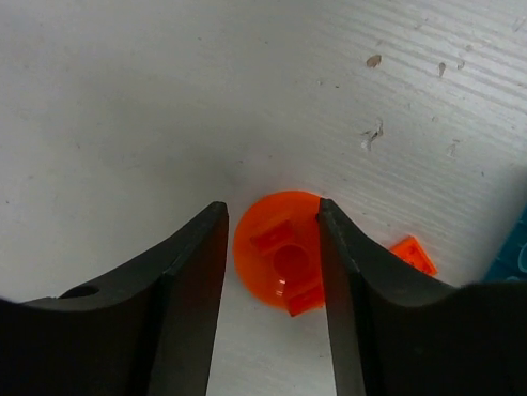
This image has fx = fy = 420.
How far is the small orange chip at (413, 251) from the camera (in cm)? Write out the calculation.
True size: about 1.5 cm
Endpoints: (399, 242), (434, 265)
Size in pixels = sqrt((434 - 399)^2 + (265 - 242)^2) = 42 px
Distance from the camera = focal length * true size / size in pixels = 420 * 1.5 / 42 = 15.0 cm
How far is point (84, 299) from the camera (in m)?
0.068
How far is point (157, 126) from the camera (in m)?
0.162
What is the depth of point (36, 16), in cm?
16.1
